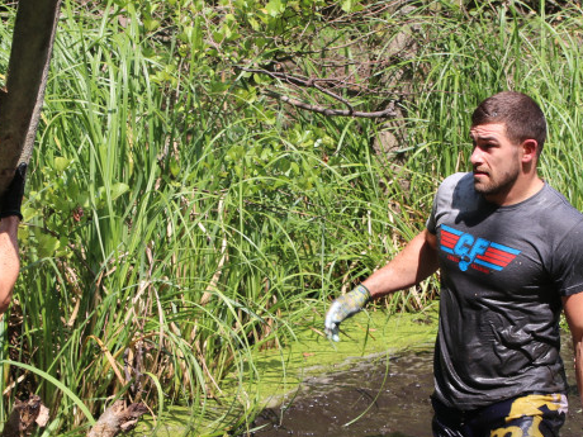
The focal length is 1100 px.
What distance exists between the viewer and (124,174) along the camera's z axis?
4.99 meters

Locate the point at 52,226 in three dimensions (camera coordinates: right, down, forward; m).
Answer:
(-1.00, 0.04, 4.70)

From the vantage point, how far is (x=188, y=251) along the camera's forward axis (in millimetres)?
5216

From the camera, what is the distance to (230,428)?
5106 millimetres

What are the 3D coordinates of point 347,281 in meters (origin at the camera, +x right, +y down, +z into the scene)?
(0.34, 0.38, 6.58)

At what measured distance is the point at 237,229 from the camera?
557 centimetres

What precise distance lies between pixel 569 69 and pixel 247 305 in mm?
2586

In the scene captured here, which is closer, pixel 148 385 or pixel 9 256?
pixel 9 256

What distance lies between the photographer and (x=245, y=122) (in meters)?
5.96

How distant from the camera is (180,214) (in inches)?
200

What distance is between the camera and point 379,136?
7.33 meters

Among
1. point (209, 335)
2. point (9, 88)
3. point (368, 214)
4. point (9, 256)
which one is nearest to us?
point (9, 88)

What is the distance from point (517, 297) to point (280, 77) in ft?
8.71

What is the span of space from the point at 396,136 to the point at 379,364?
6.36ft

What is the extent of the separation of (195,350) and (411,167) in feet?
7.70

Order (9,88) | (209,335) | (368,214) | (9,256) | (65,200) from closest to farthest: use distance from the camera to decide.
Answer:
(9,88) < (9,256) < (65,200) < (209,335) < (368,214)

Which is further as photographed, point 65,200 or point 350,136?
point 350,136

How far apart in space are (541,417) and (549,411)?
53mm

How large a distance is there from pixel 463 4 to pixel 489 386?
4.03m

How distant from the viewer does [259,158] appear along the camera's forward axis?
545cm

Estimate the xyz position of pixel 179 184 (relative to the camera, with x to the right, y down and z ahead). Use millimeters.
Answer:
(-516, -155, 5155)

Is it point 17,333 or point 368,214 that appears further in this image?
point 368,214

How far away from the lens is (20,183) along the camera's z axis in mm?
3330
